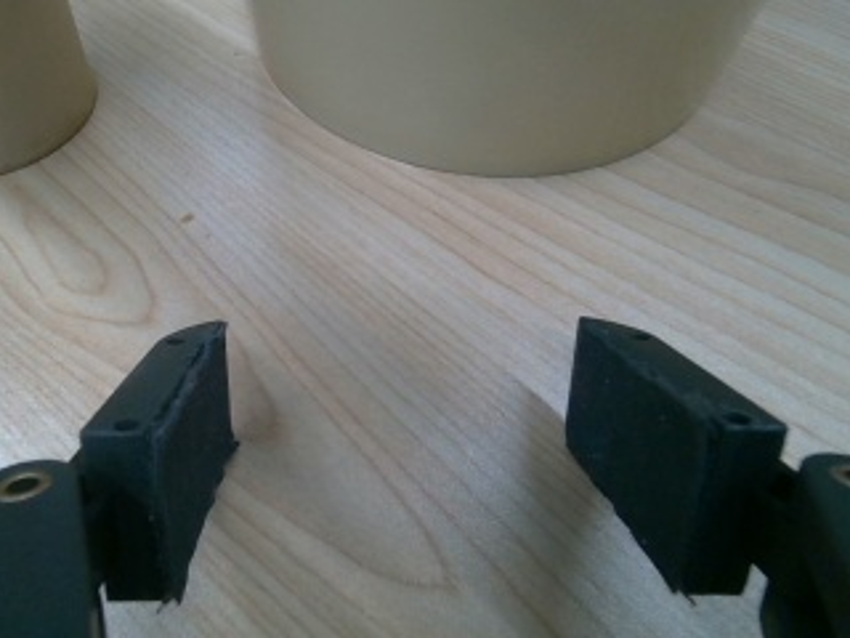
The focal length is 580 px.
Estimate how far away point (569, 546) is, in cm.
9.6
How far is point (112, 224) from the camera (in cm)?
13.2
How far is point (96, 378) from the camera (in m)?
0.11
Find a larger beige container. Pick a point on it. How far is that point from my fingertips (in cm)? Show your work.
Where the fingertips would meet: pixel (395, 352), depth: about 11.2 cm
Larger beige container: pixel (484, 86), depth: about 11.9 cm
Ahead = object depth - fingertip depth = 11.9 - 11.2 = 0.7 cm
Right of the fingertips: about 1.9 cm
Down from the fingertips: about -5.4 cm
Total distance = sqrt(ahead^2 + right^2 + down^2) = sqrt(0.7^2 + 1.9^2 + (-5.4)^2) = 5.8 cm
